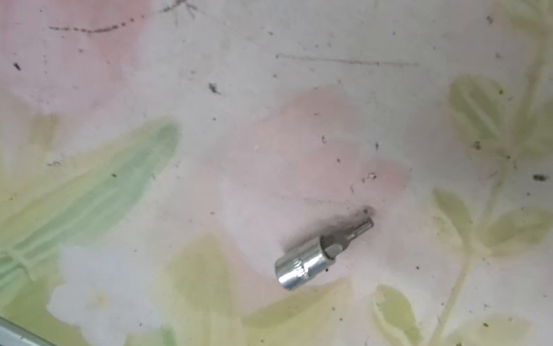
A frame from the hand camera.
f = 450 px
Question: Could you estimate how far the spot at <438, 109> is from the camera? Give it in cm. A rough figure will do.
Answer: approximately 12 cm

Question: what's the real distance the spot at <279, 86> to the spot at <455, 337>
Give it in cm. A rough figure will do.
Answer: approximately 10 cm

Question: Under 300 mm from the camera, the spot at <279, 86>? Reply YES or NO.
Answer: YES

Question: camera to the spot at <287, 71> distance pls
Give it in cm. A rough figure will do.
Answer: approximately 13 cm

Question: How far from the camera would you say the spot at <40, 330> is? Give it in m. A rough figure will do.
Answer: approximately 0.20 m

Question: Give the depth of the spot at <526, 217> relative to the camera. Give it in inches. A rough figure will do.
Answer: approximately 5 in

